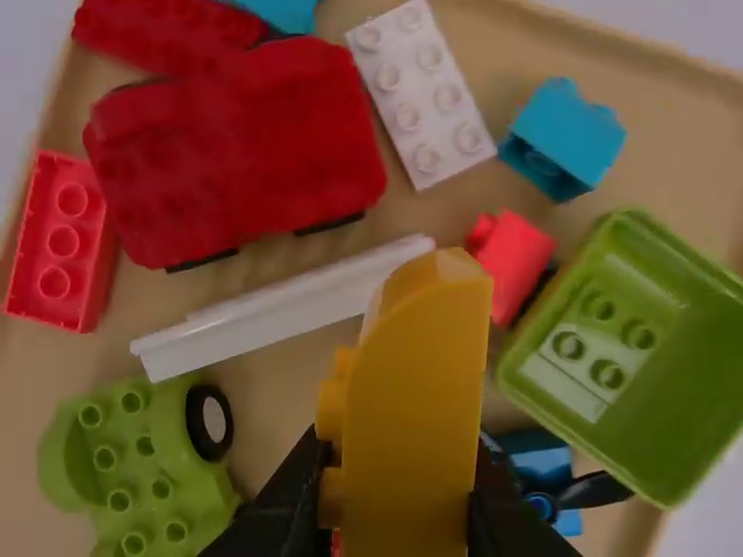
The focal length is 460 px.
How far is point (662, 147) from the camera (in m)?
0.167
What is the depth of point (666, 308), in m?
0.140
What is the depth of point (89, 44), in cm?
17.0
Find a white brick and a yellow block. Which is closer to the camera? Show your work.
White brick: pixel (420, 94), depth ≈ 16.5 cm
Yellow block: pixel (420, 396), depth ≈ 6.0 cm
Depths: 6.0 < 16.5
Closer to the camera: yellow block
